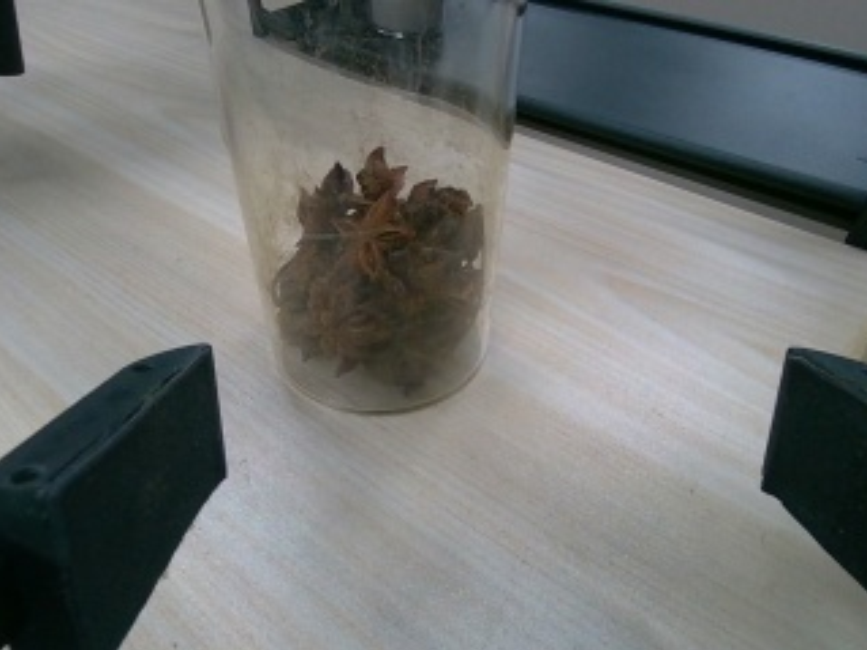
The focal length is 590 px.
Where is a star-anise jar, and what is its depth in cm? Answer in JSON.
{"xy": [368, 82], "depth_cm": 10.6}
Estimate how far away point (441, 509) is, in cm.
14.0
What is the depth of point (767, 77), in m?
0.34
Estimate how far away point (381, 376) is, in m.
0.15
